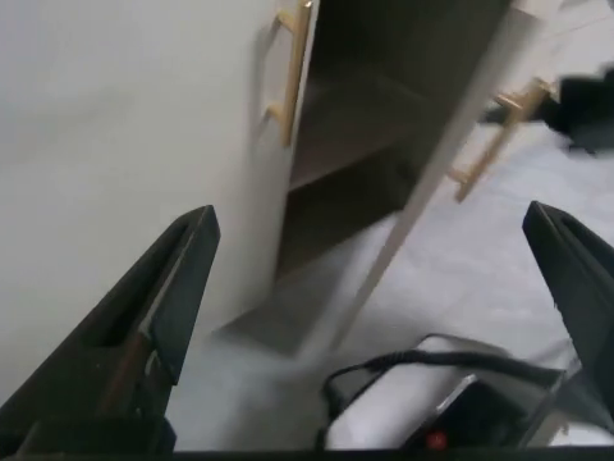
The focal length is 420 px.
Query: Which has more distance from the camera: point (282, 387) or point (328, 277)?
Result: point (328, 277)
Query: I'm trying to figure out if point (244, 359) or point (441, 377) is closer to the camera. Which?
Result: point (441, 377)
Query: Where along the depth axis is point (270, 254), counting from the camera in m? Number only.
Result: 0.770
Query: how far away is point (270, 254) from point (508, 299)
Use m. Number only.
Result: 0.665
